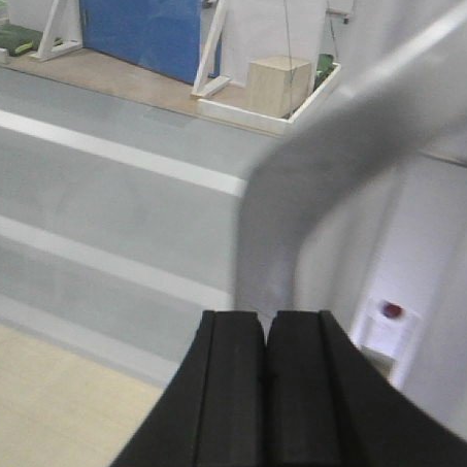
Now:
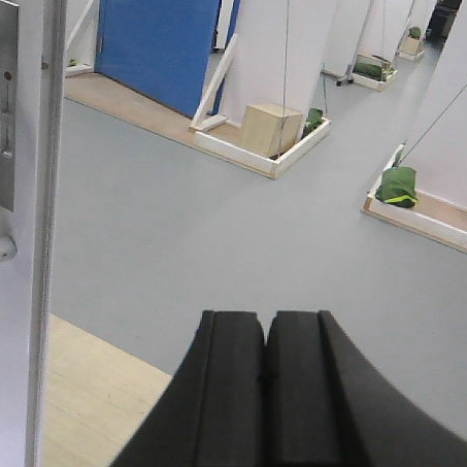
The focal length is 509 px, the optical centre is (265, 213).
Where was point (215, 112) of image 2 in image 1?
[217, 74]
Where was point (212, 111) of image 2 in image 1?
[214, 73]
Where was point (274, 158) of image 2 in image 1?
[287, 117]
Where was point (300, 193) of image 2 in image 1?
hidden
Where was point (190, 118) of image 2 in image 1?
[190, 84]
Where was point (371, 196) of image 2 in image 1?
hidden
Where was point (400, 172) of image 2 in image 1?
hidden
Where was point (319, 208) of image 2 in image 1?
hidden
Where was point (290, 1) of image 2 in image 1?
out of view
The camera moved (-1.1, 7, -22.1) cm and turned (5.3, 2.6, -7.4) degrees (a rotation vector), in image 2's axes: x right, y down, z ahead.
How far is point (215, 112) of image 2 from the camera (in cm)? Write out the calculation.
In image 1: (217, 74)
Lens distortion: small
With the camera's turn undone = (217, 74) rotated by (-5.3, -2.6, 7.4) degrees = (210, 116)
Shift in x = 210 - 215 = -5 px, too small to triangulate
Depth ≈ 345.7 cm
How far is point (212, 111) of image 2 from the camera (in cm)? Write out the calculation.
In image 1: (214, 73)
Lens distortion: small
With the camera's turn undone = (214, 73) rotated by (-5.3, -2.6, 7.4) degrees = (207, 115)
Shift in x = 207 - 212 = -5 px, too small to triangulate
Depth ≈ 345.3 cm
